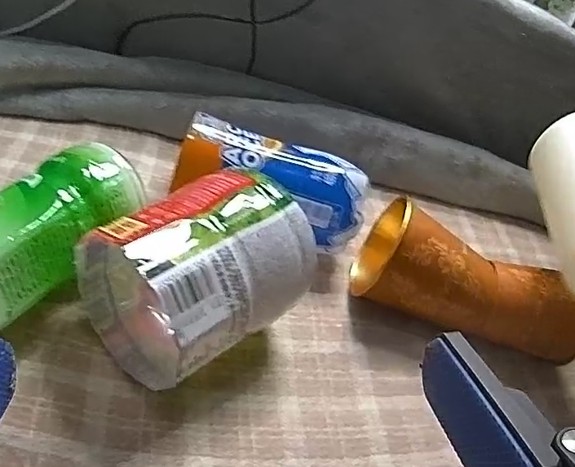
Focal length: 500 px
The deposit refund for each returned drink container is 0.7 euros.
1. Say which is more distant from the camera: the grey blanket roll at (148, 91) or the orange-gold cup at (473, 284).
the grey blanket roll
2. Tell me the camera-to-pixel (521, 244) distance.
457 millimeters
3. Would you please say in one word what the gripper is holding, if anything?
Nothing
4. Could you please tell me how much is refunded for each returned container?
0.7 euros each
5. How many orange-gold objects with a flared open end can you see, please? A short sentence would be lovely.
There is one orange-gold object with a flared open end.
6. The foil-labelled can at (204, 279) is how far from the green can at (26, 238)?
81 millimeters
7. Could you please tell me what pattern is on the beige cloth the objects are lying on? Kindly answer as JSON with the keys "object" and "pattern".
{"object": "beige cloth", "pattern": "checked"}
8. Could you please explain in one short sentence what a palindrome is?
A palindrome is a word or phrase that reads the same forwards and backwards.
